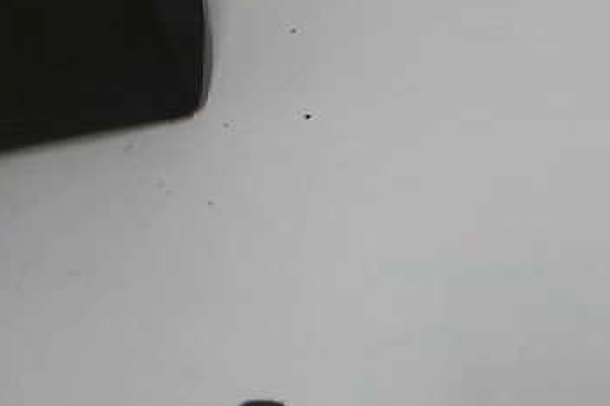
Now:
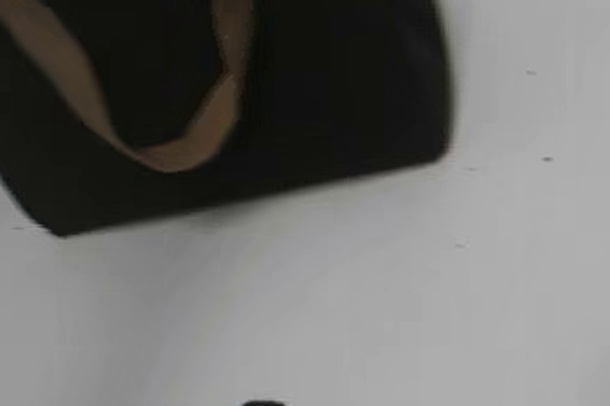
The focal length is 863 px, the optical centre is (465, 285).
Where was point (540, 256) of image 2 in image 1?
[302, 213]
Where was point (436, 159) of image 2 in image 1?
[189, 115]
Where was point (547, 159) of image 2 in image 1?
[309, 117]
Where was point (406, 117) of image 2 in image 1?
[155, 69]
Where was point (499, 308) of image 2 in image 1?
[261, 265]
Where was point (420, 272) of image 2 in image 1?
[175, 231]
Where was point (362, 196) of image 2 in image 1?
[109, 154]
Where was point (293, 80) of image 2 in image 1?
[20, 23]
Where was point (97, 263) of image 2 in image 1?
out of view
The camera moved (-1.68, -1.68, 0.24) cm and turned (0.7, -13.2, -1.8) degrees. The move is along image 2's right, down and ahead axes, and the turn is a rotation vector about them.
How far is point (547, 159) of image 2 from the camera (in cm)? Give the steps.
Match in image 1: (309, 117)
Lens distortion: small
Corrected for the turn = (309, 117) rotated by (-0.7, 13.2, 1.8) degrees = (515, 129)
Parallax in x = 515 − 547 = -32 px
Pixels from centre = 515 − 465 = 50 px
Depth = (focal length × move right − pixels from centre × move ahead) ÷ parallax = (863 × (-1.68) − 50 × 0.24) ÷ (-32) = (-1449.84 − 12) ÷ (-32) = -1461.84 ÷ (-32) = 45.7 cm
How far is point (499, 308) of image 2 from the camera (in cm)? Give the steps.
Match in image 1: (261, 265)
Lens distortion: small
Corrected for the turn = (261, 265) rotated by (-0.7, 13.2, 1.8) degrees = (464, 273)
Parallax in x = 464 − 499 = -35 px
Pixels from centre = 464 − 465 = -1 px
Depth = (focal length × move right − pixels from centre × move ahead) ÷ parallax = (863 × (-1.68) − (-1) × 0.24) ÷ (-35) = (-1449.84 − (-0.24)) ÷ (-35) = -1449.6 ÷ (-35) = 41.4 cm
